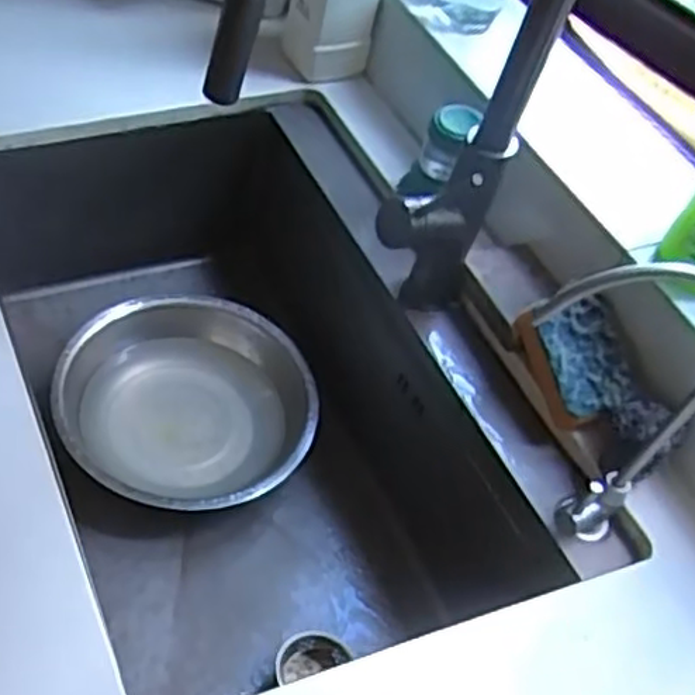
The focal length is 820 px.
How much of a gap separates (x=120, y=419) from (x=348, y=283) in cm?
34.3

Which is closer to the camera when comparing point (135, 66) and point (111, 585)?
point (111, 585)

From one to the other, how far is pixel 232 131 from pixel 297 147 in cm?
7.7

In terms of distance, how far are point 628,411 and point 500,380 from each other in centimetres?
13.0

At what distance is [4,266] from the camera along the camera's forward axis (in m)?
0.959

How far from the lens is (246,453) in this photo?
0.889 meters

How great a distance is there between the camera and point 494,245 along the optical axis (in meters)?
0.845

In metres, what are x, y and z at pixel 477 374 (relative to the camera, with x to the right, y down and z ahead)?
(0.113, 0.030, 0.795)

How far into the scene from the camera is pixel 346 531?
869mm

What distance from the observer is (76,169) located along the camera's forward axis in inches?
38.01

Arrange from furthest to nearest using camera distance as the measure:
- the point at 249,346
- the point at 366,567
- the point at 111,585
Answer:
1. the point at 249,346
2. the point at 366,567
3. the point at 111,585

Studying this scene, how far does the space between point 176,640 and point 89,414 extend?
276 mm

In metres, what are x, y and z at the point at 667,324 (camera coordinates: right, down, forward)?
(0.252, -0.013, 0.738)

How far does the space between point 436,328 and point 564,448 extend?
0.533 feet

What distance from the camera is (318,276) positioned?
42.38 inches

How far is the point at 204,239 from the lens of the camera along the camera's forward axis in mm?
1056

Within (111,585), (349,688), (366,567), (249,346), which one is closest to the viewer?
(349,688)

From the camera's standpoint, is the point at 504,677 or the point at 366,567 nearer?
the point at 504,677

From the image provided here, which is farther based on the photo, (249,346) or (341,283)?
(341,283)

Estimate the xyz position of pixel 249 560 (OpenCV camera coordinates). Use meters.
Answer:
(-0.103, 0.223, 0.826)

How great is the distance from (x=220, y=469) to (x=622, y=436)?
0.401 metres

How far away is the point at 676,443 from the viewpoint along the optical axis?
2.313ft

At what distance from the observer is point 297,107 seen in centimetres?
99.6
